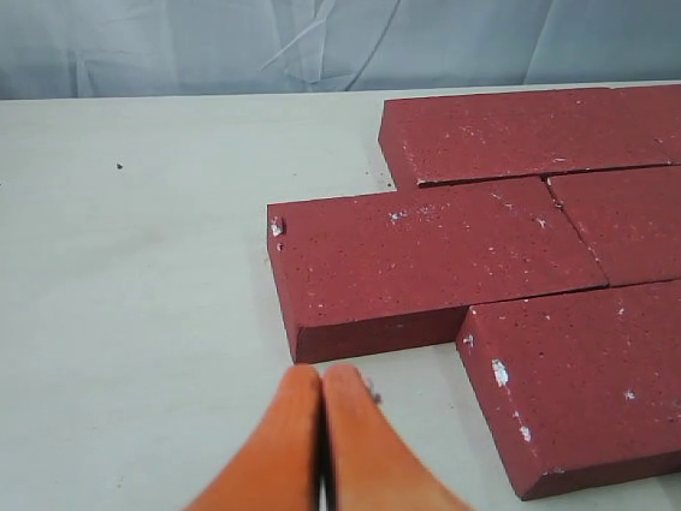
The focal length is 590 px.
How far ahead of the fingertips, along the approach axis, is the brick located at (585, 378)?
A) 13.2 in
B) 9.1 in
B)
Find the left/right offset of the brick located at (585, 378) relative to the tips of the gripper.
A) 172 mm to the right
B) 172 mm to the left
A)
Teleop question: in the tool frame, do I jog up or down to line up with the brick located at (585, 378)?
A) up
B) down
B)
